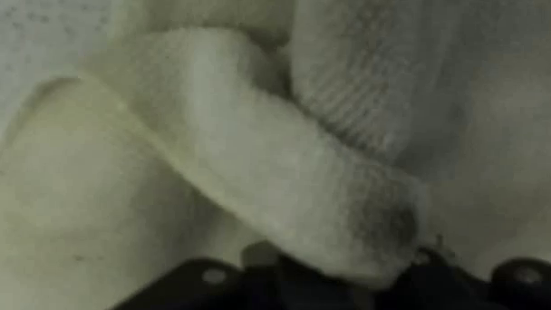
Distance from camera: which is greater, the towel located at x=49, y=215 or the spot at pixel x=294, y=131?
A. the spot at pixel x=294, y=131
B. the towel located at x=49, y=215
B.
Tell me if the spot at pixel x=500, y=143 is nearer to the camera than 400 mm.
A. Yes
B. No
A.
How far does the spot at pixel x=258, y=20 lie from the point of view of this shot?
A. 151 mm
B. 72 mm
A.
